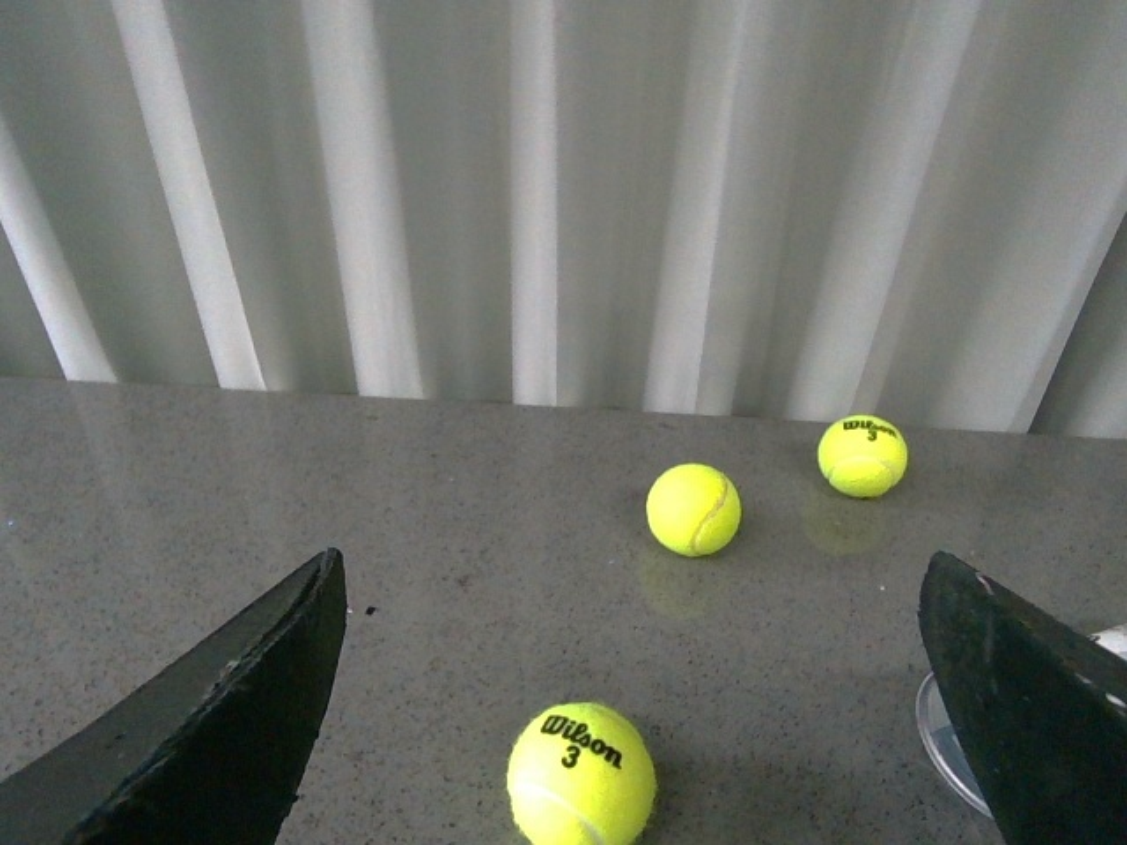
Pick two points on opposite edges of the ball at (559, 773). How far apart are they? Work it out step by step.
Real size ≈ 6.6 cm
Edges: (508, 773), (654, 773)
Size in the image = 654 − 508 = 146 px
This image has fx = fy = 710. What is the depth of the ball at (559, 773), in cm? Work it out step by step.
Distance from the camera = focal length × real size / size in the image = 710 × 6.6 / 146 = 32.1 cm
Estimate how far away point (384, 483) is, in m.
0.576
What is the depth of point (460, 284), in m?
0.648
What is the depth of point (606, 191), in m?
0.589
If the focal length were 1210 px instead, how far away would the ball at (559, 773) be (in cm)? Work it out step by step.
Distance from the camera = focal length × real size / size in the image = 1210 × 6.6 / 146 = 54.7 cm
